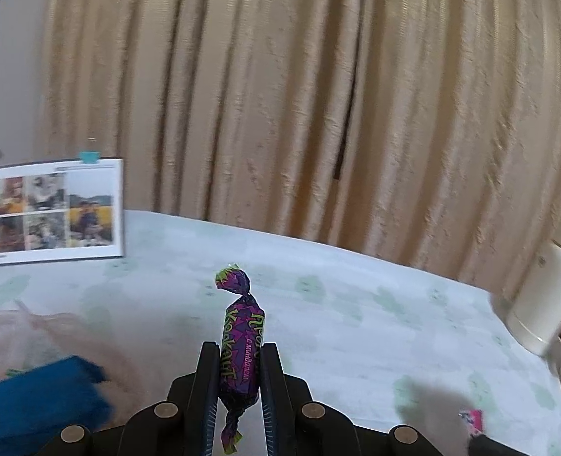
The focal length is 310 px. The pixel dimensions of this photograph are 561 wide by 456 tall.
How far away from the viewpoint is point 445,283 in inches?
19.19

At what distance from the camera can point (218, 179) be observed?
84.5cm

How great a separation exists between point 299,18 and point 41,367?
947 mm

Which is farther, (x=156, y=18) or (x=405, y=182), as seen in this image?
(x=405, y=182)

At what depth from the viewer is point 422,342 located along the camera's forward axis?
1.145ft

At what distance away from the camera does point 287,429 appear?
2.65 inches

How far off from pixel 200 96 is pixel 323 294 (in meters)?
0.642

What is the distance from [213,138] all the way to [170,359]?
0.678m

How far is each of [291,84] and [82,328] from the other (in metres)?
0.776

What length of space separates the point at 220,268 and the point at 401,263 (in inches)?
29.51

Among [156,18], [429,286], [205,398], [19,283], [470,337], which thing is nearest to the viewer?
[205,398]

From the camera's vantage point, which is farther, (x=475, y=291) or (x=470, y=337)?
(x=475, y=291)

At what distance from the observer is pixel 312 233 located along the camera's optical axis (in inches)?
35.53

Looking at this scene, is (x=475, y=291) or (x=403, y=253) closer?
(x=475, y=291)

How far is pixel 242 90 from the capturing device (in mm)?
748

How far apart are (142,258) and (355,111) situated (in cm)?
69.4

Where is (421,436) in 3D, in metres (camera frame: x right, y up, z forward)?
(0.040, -0.052, 0.060)

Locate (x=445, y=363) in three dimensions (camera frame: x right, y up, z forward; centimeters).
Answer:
(21.5, -15.8, 31.7)

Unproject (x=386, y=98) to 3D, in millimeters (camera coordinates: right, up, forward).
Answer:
(290, 351, 739)

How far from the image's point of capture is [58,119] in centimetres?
81.8

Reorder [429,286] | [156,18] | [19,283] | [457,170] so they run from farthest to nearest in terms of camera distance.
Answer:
[457,170] → [156,18] → [429,286] → [19,283]

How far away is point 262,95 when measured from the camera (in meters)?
0.836

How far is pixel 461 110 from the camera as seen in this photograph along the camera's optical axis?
72.9 cm
